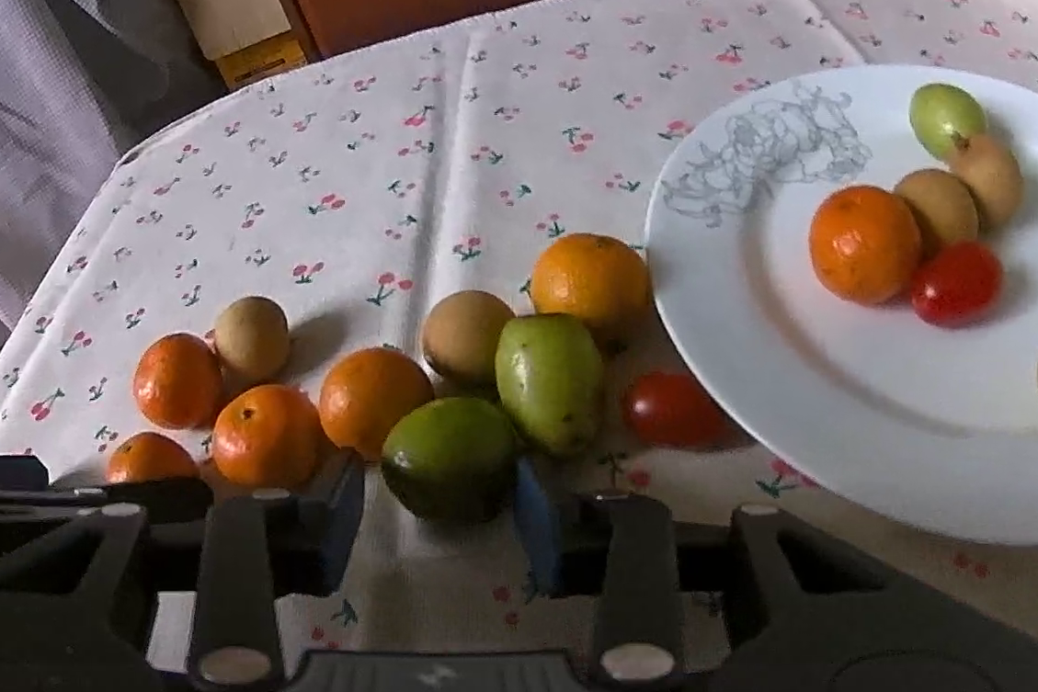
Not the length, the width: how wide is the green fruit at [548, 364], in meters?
0.027 m

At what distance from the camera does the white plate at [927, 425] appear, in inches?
5.2 in

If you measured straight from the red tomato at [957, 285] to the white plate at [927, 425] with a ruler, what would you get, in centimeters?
3.9 cm

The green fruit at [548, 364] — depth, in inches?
6.5 in

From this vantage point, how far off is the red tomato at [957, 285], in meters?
0.141 m

